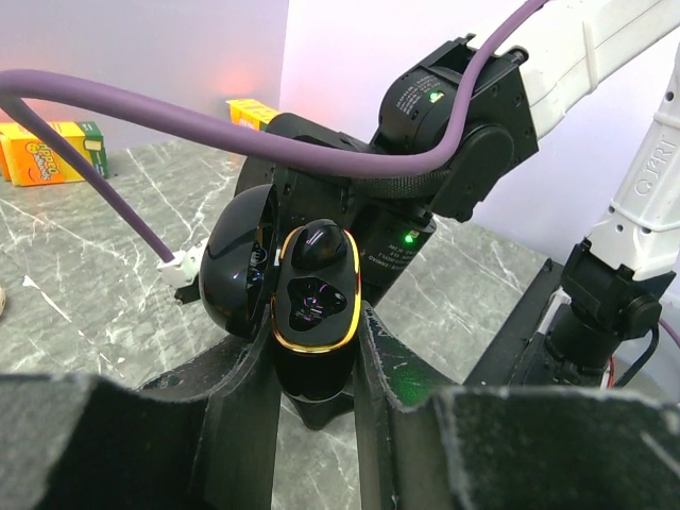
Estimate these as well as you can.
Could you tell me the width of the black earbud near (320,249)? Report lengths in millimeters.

15 mm

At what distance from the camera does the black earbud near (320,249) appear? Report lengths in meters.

0.118 m

